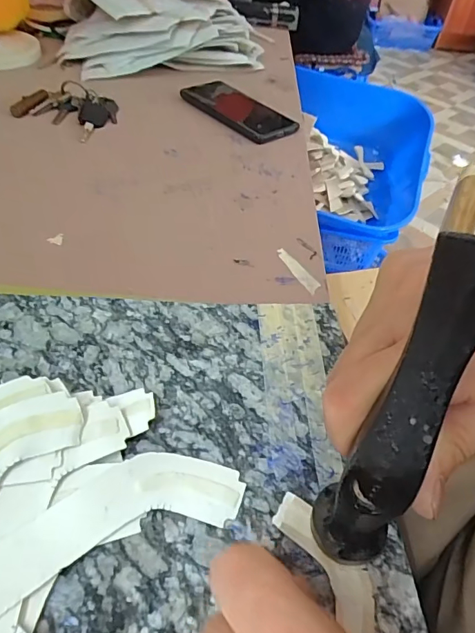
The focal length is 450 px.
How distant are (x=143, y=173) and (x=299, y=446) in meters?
0.350

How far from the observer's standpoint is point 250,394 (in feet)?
0.862

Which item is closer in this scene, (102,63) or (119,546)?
(119,546)

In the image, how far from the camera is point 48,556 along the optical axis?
0.186m

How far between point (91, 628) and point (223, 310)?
188 mm

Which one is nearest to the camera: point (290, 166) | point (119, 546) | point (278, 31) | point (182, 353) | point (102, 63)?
point (119, 546)

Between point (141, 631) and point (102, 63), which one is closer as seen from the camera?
point (141, 631)

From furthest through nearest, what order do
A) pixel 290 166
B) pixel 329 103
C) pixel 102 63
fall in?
pixel 329 103, pixel 102 63, pixel 290 166

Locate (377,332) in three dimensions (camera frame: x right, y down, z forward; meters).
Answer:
(0.052, 0.006, 0.168)

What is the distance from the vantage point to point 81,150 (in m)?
0.518

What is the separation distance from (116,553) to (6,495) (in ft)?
0.176

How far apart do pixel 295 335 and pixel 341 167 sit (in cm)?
105.9

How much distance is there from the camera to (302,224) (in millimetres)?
440

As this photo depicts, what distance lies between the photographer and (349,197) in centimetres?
123.2

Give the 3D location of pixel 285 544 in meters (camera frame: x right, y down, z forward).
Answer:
(0.022, 0.105, 0.207)

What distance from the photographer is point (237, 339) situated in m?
0.291

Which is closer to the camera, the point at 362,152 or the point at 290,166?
the point at 290,166

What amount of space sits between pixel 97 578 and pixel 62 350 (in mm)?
130

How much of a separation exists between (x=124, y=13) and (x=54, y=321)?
544mm

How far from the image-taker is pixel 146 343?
282mm

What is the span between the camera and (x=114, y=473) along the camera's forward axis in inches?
8.34

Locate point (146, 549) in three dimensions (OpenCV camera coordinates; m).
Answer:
(-0.041, 0.104, 0.200)

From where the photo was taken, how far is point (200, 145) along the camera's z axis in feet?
1.773
